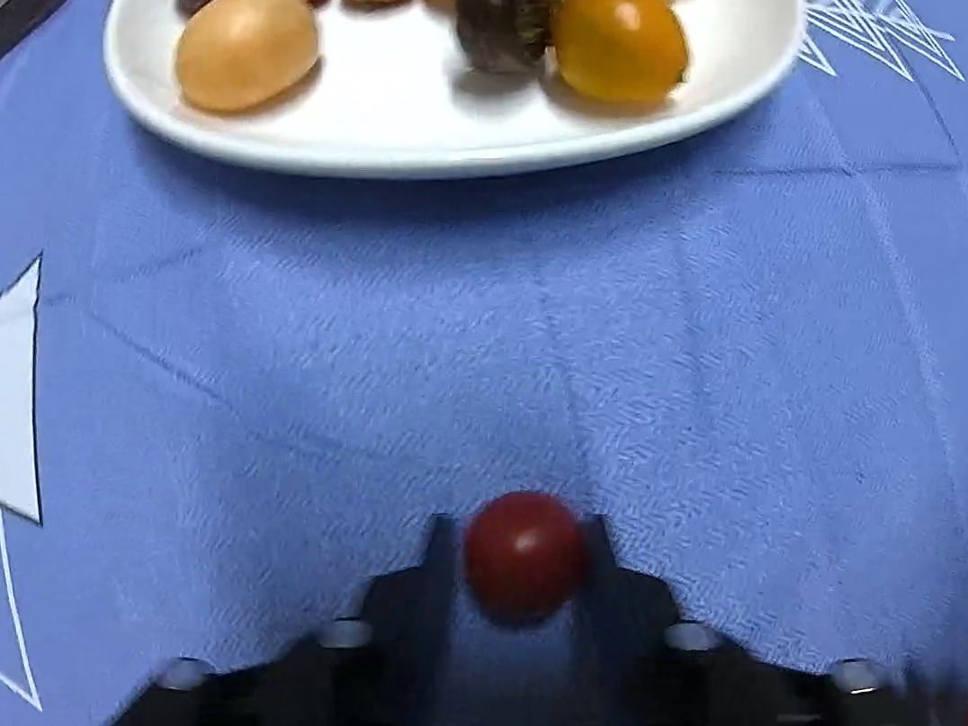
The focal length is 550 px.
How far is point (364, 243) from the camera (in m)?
0.141
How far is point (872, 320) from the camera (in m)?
0.151
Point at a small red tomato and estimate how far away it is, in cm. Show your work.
Location: (524, 552)
Endpoints: (464, 573), (585, 543)
Size in pixels = √((585 - 464)² + (573 - 543)²) = 125 px
True size ≈ 2.7 cm
Distance from the camera = focal length · true size / size in pixels = 550 · 2.7 / 125 = 11.9 cm
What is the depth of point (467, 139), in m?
0.145
